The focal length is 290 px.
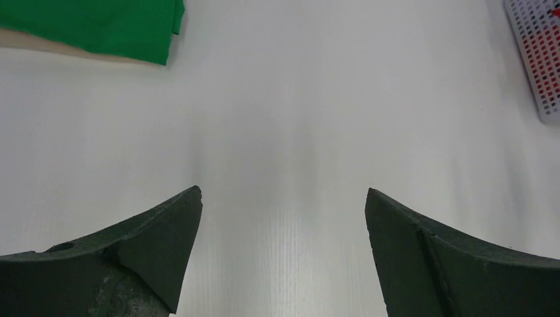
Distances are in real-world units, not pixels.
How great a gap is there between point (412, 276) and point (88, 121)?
35.2 cm

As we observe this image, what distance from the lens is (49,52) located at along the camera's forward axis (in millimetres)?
318

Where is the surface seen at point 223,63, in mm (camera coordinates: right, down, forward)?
(-82, -130, 378)

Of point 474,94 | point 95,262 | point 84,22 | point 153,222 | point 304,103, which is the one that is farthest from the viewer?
point 474,94

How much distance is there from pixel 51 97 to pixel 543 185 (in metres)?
0.752

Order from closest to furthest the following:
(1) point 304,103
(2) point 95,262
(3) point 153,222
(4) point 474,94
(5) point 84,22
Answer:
(2) point 95,262, (3) point 153,222, (5) point 84,22, (1) point 304,103, (4) point 474,94

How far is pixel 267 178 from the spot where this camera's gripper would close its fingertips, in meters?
0.211

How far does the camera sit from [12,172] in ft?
0.932

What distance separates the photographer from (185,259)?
0.414ft

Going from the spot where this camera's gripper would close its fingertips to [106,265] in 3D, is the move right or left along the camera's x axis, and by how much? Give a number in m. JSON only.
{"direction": "left", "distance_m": 0.042}

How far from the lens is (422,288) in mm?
88

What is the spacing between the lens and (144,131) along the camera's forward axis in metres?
0.329

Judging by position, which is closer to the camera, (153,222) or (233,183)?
(153,222)

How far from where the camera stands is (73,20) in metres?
0.297

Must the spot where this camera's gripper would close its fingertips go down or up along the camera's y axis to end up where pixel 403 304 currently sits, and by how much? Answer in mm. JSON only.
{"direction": "down", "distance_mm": 34}

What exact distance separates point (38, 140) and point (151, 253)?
301 millimetres

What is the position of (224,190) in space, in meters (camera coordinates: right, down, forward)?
(-0.072, 0.035, 0.341)

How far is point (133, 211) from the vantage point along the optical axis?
0.308 metres

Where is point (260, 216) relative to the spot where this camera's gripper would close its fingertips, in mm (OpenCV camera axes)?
(-28, 50, 196)

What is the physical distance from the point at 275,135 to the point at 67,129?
0.234m

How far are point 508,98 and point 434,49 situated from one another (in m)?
0.178

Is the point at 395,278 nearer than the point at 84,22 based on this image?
Yes

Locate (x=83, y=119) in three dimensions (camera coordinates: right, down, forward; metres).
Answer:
(-0.224, -0.047, 0.313)

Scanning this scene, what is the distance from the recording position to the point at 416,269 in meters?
0.092

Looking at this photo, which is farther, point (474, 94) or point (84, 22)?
point (474, 94)

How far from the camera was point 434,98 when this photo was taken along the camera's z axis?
474 mm

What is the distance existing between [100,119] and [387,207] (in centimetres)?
32.8
